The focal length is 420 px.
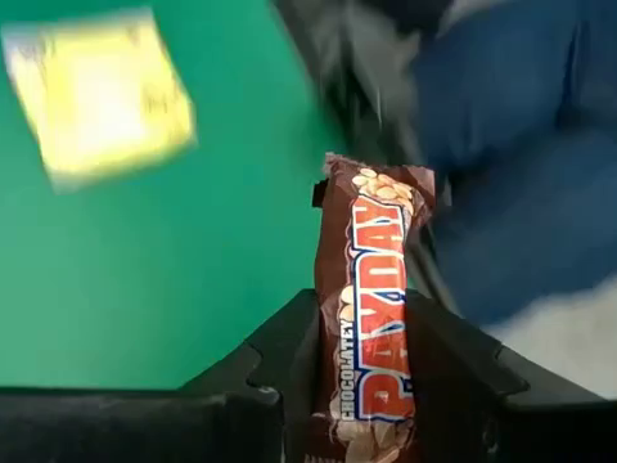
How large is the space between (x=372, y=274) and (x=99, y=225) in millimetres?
167

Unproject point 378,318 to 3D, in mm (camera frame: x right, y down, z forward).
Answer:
(15, 18, 88)

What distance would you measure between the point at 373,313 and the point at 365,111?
0.156m

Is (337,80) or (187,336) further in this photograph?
(337,80)

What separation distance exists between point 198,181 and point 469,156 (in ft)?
1.293

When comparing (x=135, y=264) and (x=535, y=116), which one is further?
(x=535, y=116)

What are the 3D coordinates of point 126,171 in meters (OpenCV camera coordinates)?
(-0.096, -0.032, 0.220)

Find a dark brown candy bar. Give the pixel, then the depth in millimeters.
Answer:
[368, 275], 92 millimeters

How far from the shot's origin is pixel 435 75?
49.8cm

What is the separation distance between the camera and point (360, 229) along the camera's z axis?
3.82 inches

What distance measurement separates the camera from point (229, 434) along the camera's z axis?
3.9cm

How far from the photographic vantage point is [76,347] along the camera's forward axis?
0.190 m

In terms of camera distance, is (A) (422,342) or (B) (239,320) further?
(B) (239,320)

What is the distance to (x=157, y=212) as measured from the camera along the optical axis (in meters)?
0.218

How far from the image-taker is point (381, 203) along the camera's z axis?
0.330 ft

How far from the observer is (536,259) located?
0.452m

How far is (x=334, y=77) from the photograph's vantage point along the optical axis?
0.776ft

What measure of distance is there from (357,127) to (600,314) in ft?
4.396
